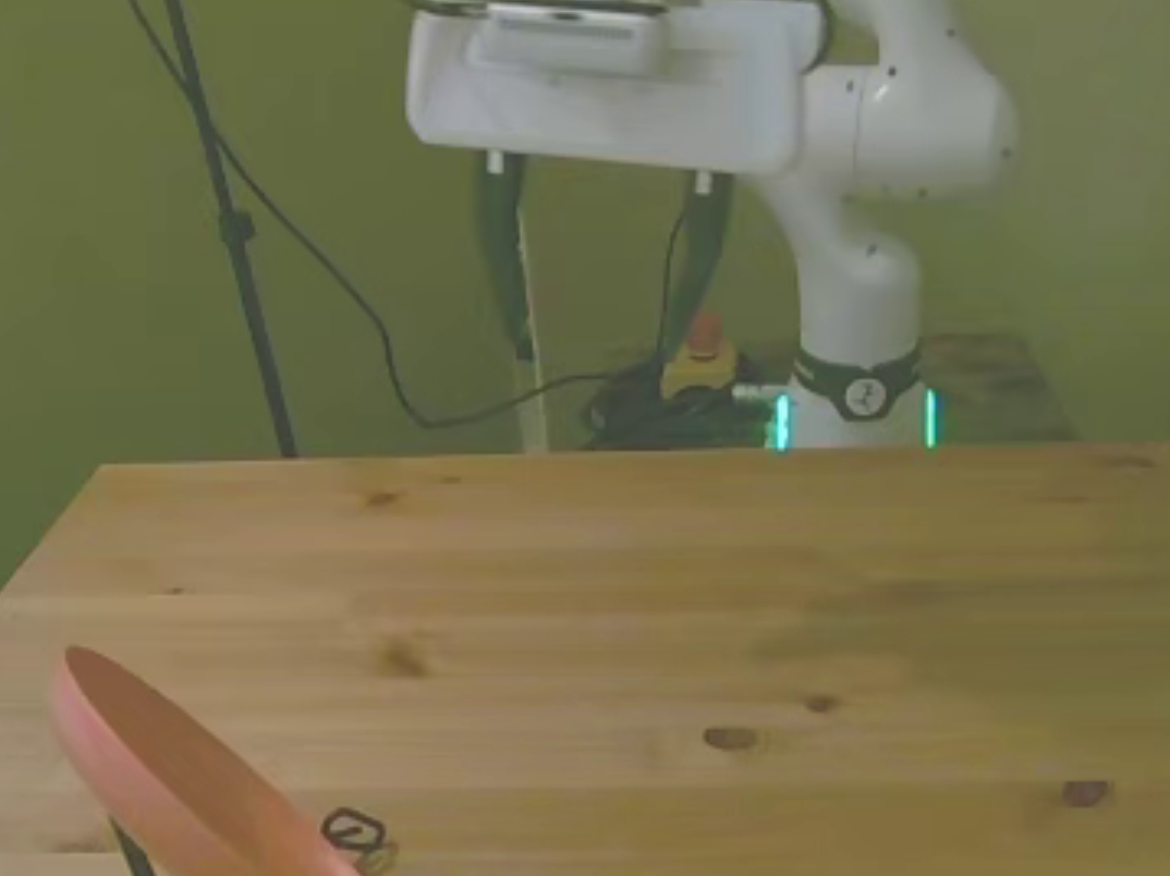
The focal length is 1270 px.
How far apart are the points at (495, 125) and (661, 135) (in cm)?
8.5
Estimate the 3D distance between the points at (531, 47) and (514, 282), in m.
0.116
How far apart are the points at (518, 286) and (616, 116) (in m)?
0.105
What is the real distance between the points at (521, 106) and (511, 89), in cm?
0.9
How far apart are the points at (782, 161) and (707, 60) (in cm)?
5.9
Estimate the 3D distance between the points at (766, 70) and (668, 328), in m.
0.133
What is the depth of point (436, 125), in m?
0.640
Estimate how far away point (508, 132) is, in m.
0.632
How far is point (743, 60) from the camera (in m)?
0.594
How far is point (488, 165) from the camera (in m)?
0.647
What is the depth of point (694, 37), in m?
0.596
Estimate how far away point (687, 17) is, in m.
0.594
